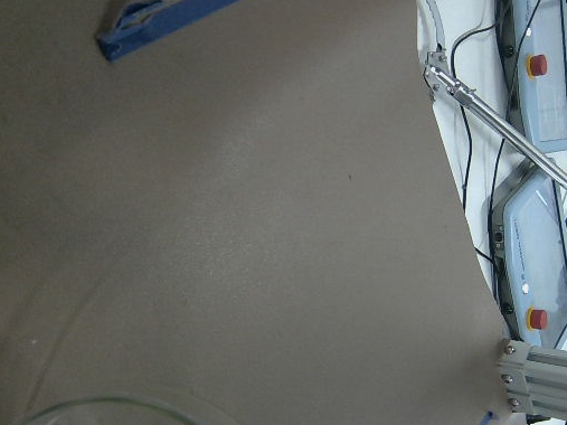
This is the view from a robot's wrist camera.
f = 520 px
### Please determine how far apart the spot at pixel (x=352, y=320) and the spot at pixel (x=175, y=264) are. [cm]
13.6 centimetres.

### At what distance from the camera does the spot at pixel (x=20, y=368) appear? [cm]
18.0 centimetres.

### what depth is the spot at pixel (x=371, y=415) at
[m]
0.332 metres.

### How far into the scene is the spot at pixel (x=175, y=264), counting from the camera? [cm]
22.6 centimetres.

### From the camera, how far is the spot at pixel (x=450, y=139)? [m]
0.616 metres.

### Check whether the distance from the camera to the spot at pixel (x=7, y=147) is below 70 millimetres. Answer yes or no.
No.

